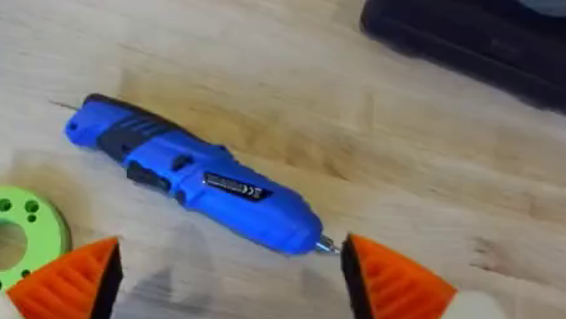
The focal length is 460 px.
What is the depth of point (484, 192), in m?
0.407
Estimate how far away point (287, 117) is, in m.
0.399
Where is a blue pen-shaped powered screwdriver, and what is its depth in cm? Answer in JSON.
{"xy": [188, 167], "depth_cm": 33.8}
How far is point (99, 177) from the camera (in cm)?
36.9
